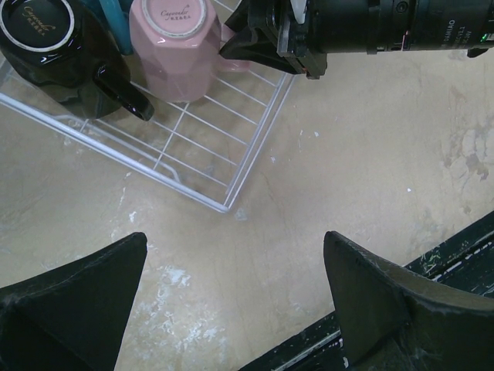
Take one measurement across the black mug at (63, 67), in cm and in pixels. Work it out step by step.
True size: about 6.8 cm
Edges: (39, 86), (108, 35)
Size in pixels = sqrt((108 - 39)^2 + (86 - 35)^2) = 86 px
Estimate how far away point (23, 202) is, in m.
0.343
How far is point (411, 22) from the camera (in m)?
0.177
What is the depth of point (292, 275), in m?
0.405
